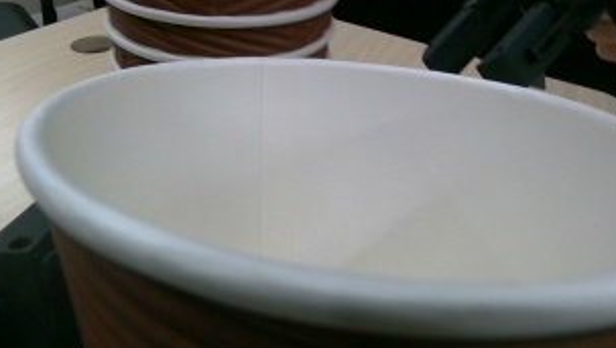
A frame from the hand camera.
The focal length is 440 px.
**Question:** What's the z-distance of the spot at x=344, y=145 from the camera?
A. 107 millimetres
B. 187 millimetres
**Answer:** A

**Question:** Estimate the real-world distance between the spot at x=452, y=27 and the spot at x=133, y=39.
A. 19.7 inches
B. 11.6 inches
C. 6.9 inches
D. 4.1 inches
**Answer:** C

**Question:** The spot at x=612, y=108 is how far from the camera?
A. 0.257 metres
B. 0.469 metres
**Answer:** B

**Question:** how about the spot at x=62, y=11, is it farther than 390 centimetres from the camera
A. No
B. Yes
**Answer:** A

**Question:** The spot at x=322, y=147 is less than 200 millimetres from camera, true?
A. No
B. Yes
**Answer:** B

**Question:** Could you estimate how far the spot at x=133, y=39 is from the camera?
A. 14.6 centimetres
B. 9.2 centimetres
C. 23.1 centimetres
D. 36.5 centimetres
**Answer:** A

